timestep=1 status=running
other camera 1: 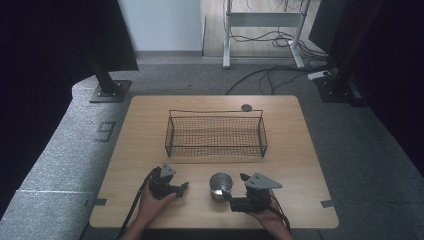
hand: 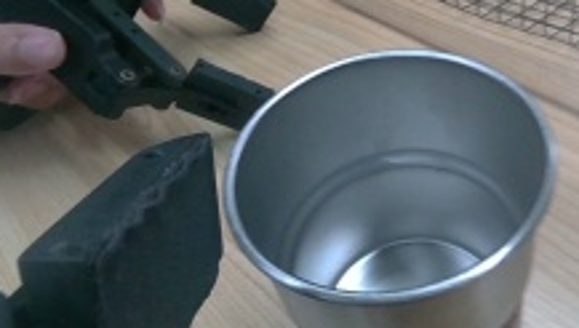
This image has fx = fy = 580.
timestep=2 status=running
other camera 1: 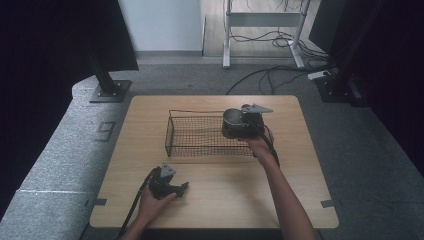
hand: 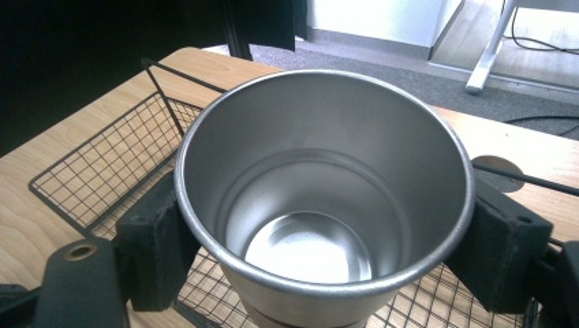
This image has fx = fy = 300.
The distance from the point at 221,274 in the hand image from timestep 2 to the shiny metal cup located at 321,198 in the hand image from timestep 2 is six inches.
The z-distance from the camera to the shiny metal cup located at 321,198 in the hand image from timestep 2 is five inches.
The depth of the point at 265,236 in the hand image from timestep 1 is six inches.
